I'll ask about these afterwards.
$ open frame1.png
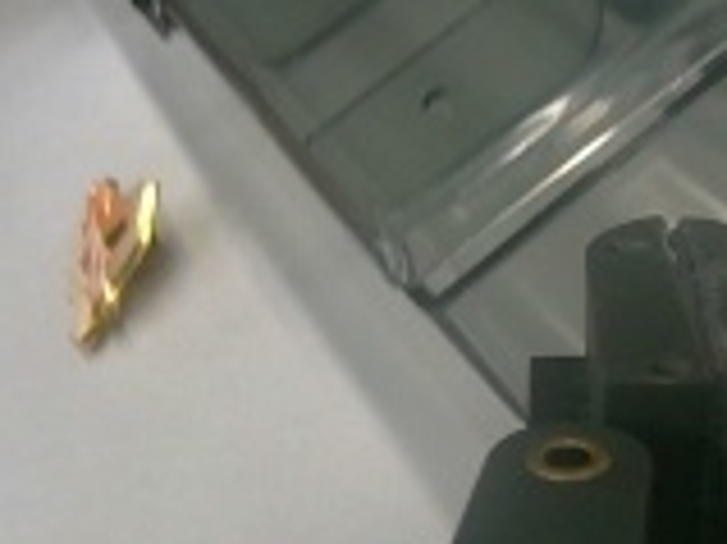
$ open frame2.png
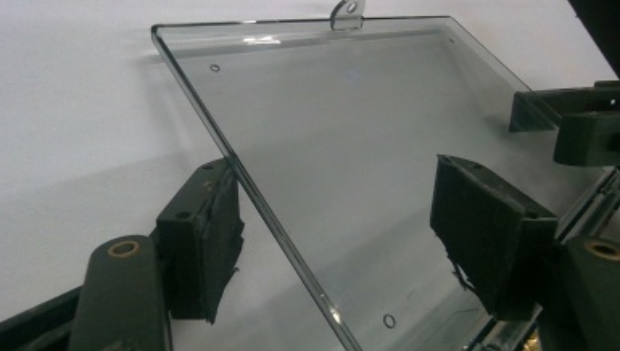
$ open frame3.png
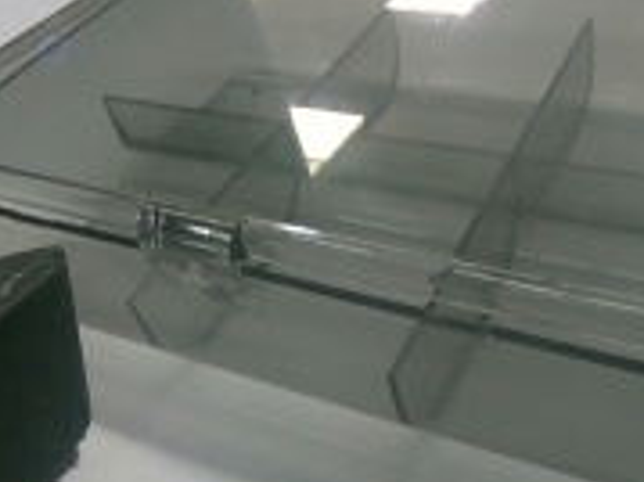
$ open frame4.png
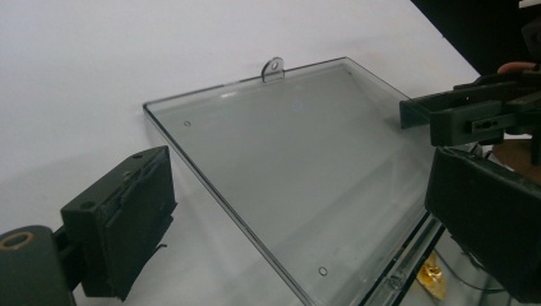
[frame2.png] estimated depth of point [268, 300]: 11 centimetres
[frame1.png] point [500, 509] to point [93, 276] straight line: 15 centimetres
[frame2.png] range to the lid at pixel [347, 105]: 16 centimetres
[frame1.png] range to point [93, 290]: 20 centimetres
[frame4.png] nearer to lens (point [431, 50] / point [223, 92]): point [223, 92]
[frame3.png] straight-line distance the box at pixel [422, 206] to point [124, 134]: 9 centimetres
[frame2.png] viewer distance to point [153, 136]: 11 centimetres
